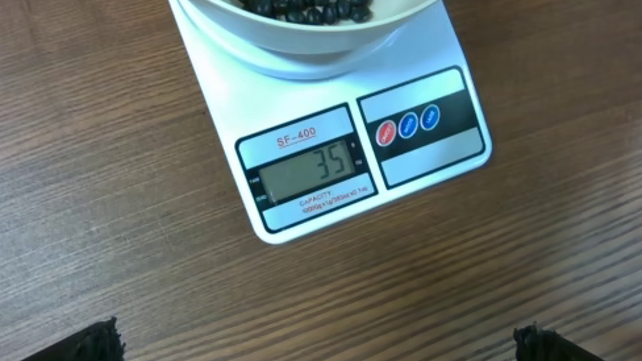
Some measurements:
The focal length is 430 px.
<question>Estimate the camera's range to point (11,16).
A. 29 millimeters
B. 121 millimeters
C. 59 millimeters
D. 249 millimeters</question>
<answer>D</answer>
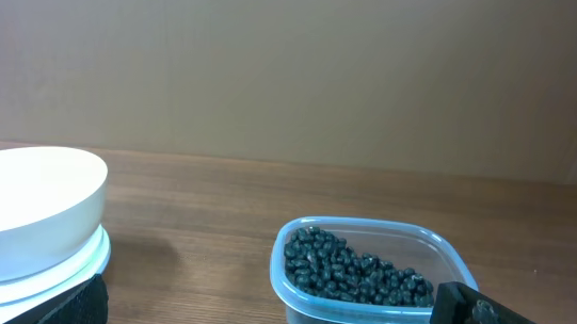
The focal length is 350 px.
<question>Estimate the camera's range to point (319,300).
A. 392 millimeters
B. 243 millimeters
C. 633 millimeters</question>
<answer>B</answer>
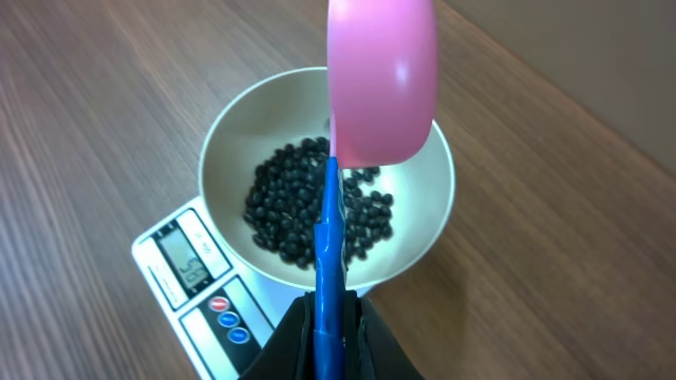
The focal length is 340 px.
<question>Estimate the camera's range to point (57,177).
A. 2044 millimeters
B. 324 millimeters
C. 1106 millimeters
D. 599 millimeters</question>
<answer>B</answer>
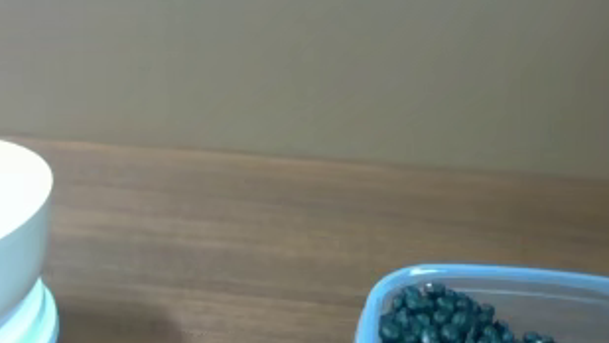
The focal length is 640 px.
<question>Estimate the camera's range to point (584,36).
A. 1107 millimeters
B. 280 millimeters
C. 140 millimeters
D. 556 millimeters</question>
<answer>D</answer>
